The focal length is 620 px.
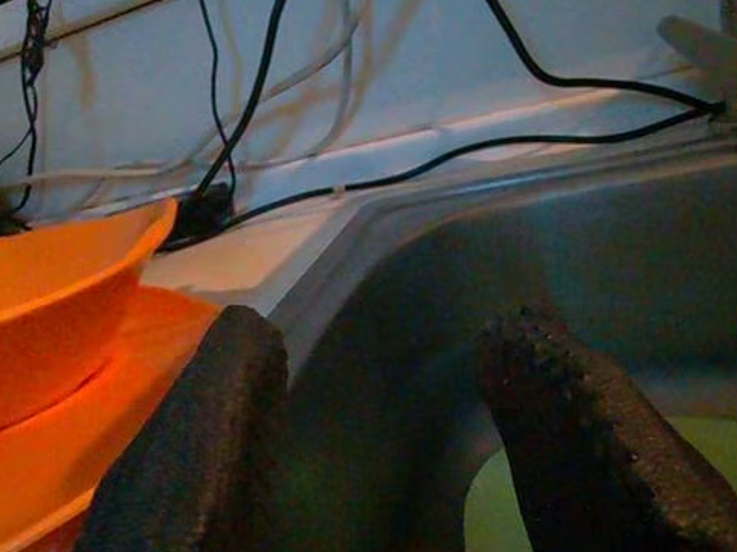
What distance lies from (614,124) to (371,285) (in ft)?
0.765

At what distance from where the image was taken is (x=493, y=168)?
1.540 feet

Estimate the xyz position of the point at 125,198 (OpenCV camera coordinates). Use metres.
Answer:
(-0.245, -0.078, 0.601)

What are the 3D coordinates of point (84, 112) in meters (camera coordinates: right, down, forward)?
(-0.276, -0.159, 0.576)

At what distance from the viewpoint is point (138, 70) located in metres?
0.543

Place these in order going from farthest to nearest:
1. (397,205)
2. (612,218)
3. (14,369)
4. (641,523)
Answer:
(397,205) > (612,218) > (14,369) > (641,523)

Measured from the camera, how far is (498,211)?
0.411 m

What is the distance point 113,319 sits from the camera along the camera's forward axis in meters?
0.269

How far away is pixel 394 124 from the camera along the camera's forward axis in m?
0.517

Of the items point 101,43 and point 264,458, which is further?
point 101,43

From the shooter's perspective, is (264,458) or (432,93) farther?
(432,93)

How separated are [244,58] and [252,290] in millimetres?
242

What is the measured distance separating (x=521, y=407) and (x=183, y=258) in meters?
0.423

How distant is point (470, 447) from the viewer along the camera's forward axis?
1.311 feet

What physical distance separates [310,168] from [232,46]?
0.399 ft

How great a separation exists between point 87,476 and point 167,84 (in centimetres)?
42.2

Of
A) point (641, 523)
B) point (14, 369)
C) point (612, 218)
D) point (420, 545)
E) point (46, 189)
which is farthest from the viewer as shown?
point (46, 189)

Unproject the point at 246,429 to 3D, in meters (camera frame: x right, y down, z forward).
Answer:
(-0.015, 0.018, 0.072)

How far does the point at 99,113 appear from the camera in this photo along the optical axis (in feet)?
1.877

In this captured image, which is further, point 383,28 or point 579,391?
point 383,28

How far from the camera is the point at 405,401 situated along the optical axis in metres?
0.361

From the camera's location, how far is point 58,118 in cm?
58.8

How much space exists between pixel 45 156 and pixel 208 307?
414 millimetres
